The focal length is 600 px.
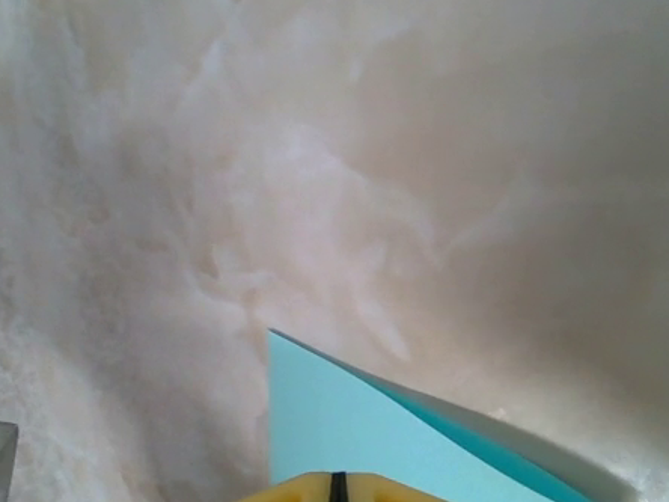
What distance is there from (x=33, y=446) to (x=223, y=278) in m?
0.290

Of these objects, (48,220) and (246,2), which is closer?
(246,2)

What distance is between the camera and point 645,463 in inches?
3.63

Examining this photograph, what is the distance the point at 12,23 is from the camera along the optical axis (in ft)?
0.816

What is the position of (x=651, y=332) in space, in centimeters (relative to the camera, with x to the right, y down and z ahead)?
(4.8, 1.2, 8.8)

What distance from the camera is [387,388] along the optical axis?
0.430 ft

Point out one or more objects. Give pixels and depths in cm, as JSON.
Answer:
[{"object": "paper", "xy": [353, 428], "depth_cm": 14.2}]

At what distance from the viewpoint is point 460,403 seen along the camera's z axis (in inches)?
4.60

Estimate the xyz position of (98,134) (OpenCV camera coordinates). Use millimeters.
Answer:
(-84, -41, 212)

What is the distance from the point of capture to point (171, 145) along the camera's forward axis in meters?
0.177

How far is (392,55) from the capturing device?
0.113 metres

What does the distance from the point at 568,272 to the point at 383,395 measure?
5.4 centimetres

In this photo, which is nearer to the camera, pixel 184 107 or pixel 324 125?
pixel 324 125

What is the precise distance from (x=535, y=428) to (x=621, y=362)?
2.2 cm

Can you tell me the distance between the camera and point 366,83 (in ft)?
0.390

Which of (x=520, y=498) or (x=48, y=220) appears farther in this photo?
(x=48, y=220)

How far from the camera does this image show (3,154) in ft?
0.965

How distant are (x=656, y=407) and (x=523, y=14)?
0.064 m
